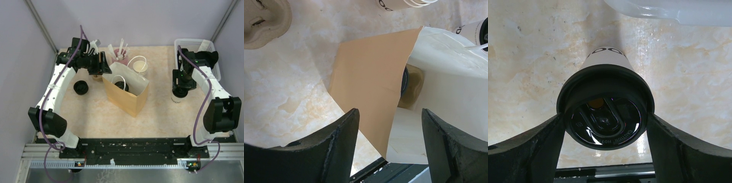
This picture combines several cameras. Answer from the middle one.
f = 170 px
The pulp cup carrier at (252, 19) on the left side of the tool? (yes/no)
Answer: yes
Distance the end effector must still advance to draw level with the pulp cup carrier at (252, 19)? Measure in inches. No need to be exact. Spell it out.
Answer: seven inches
